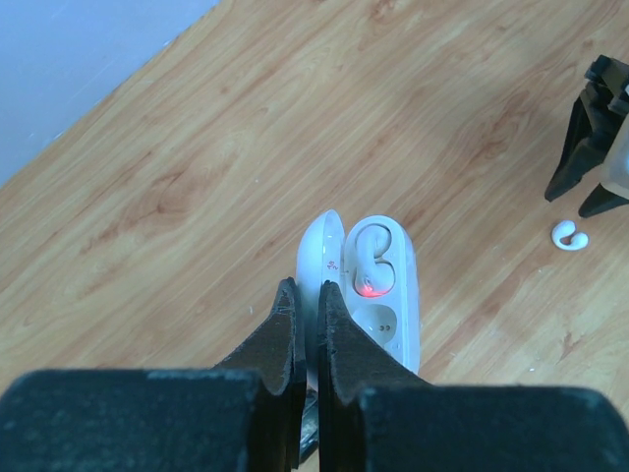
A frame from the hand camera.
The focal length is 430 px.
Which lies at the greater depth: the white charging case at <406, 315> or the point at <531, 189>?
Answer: The point at <531, 189>.
